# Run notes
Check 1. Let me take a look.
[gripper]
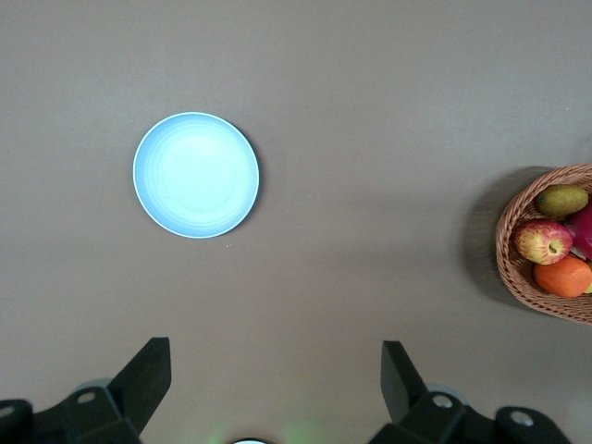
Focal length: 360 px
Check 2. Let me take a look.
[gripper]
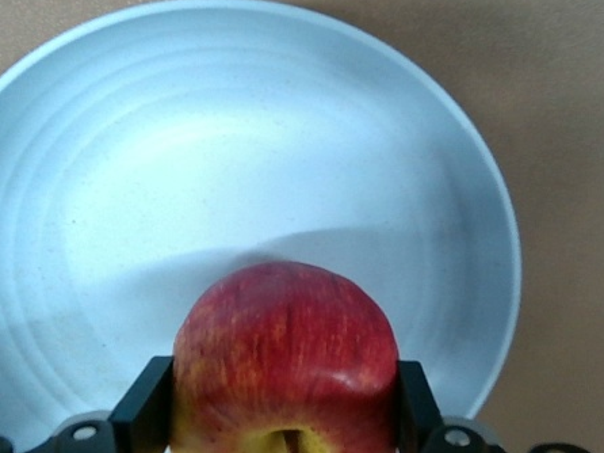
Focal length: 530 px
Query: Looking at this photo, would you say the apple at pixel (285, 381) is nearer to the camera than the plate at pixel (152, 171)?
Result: Yes
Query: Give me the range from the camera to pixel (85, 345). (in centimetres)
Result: Pixel (85, 345) sits 20.4 cm from the camera.
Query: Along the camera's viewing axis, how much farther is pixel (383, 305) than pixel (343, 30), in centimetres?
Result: From the viewpoint, pixel (383, 305) is farther than pixel (343, 30) by approximately 5.4 cm.
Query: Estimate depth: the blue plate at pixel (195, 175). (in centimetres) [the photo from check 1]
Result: Along the camera's viewing axis, the blue plate at pixel (195, 175) is 58.3 cm out.
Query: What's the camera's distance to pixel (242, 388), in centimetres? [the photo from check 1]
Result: The distance between the lens and pixel (242, 388) is 67.1 cm.
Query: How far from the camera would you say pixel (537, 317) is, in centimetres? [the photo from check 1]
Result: The camera depth at pixel (537, 317) is 65.1 cm.
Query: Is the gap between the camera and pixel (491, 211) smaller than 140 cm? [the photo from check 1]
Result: Yes
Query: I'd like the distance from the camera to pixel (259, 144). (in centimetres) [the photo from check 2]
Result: The distance between the lens and pixel (259, 144) is 18.0 cm.
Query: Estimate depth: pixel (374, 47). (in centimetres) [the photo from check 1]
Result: Relative to the camera, pixel (374, 47) sits at a depth of 55.3 cm.
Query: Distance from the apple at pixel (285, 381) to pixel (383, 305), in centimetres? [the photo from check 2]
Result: The 3D distance between pixel (383, 305) and the apple at pixel (285, 381) comes to 8.1 cm.
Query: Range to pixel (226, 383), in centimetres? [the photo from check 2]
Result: Pixel (226, 383) has a depth from the camera of 13.0 cm.
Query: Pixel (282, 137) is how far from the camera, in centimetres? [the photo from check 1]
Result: The camera depth at pixel (282, 137) is 57.8 cm.
